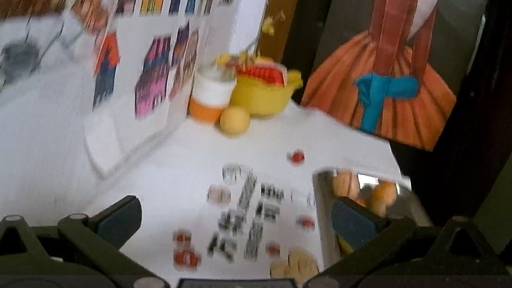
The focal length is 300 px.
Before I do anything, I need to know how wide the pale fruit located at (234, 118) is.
approximately 5.8 centimetres

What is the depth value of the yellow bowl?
approximately 63.5 centimetres

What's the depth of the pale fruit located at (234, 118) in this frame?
approximately 56.4 centimetres

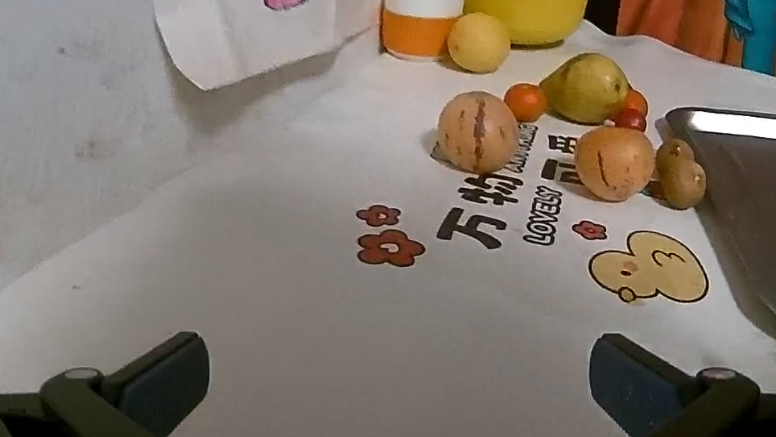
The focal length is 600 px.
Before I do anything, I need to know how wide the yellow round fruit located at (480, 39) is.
approximately 5.6 centimetres

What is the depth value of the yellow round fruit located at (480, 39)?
approximately 52.6 centimetres

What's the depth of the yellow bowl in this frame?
approximately 59.0 centimetres

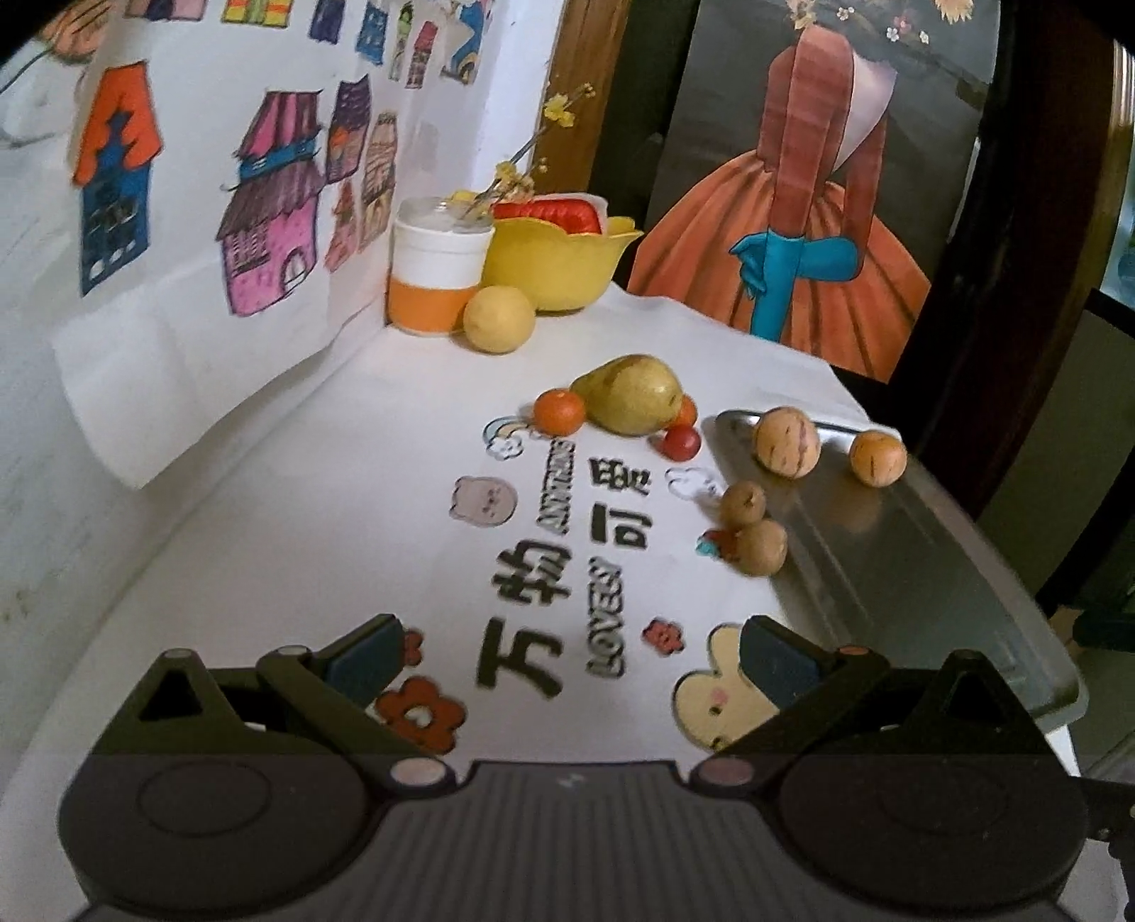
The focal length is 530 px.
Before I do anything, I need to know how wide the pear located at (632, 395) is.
approximately 6.1 centimetres

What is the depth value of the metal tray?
approximately 28.3 centimetres

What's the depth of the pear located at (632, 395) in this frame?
approximately 31.8 centimetres

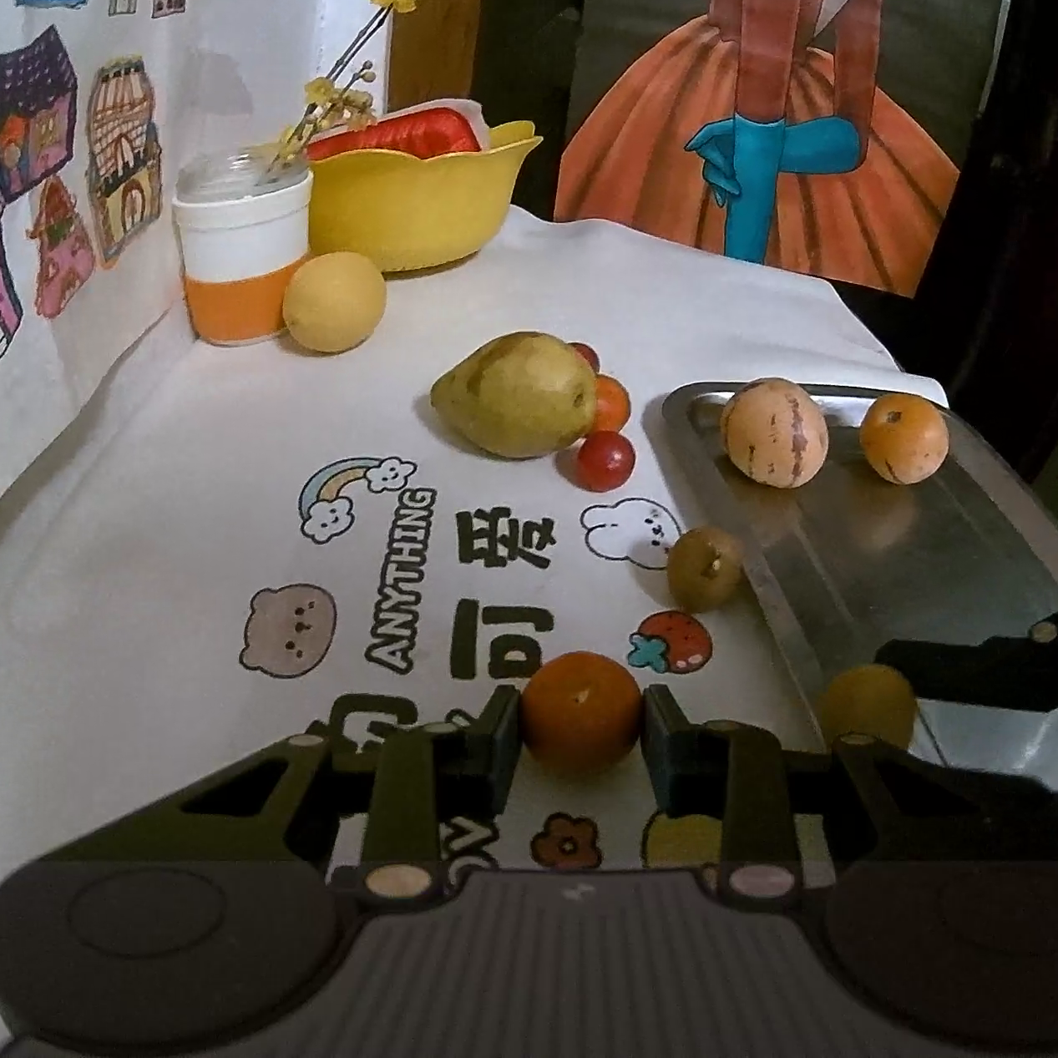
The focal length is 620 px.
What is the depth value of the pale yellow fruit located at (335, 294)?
approximately 28.5 centimetres

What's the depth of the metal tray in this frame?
approximately 24.2 centimetres

